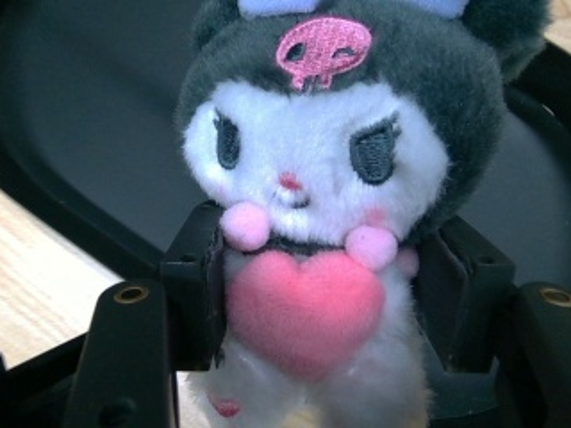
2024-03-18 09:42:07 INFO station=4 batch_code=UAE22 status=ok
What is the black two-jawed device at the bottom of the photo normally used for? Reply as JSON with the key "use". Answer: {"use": "gripping and holding objects"}
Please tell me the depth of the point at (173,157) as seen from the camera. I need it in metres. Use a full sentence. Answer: Looking through the camera, the point at (173,157) is about 0.170 m away.
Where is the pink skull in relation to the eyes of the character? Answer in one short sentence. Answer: The pink skull is above the eyes, on the front of the dark hood.
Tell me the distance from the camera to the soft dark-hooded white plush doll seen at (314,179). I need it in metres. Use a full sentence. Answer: The soft dark-hooded white plush doll seen at (314,179) sits 0.064 m from the camera.
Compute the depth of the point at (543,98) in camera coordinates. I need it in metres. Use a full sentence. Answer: The point at (543,98) appears at a camera distance of 0.158 m.
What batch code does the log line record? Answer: UAE22
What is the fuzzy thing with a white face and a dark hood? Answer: a plush toy
